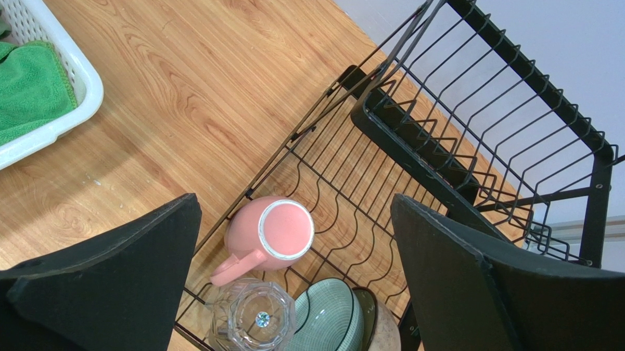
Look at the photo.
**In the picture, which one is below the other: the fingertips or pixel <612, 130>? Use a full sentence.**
In the picture, the fingertips are below pixel <612, 130>.

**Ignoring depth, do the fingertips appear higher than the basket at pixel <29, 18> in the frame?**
No.

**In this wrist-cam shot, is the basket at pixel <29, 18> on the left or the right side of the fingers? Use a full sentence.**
To reach the basket at pixel <29, 18>, the hand has to go left.

